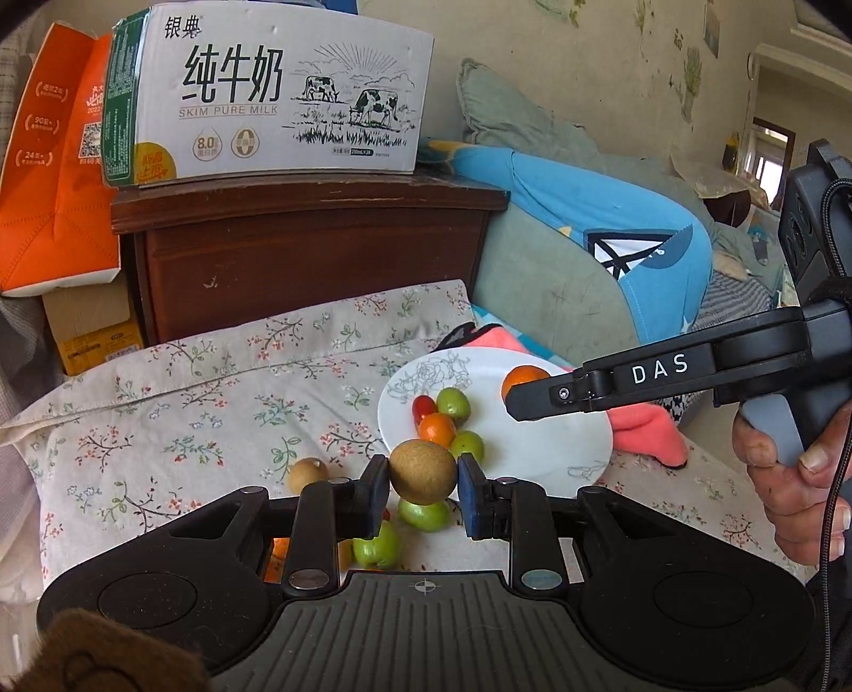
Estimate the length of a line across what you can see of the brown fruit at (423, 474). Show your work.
True size: about 2.5 cm
Edges: (423, 440), (423, 504)
Size in the image = 504 - 440 = 64 px
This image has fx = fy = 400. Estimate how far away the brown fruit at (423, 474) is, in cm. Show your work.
Distance from the camera = focal length * true size / size in the image = 400 * 2.5 / 64 = 15.6 cm
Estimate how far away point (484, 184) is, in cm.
52.2
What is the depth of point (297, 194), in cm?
34.1
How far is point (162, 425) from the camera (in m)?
0.281
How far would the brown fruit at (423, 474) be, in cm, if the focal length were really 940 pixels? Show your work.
Distance from the camera = focal length * true size / size in the image = 940 * 2.5 / 64 = 36.7 cm
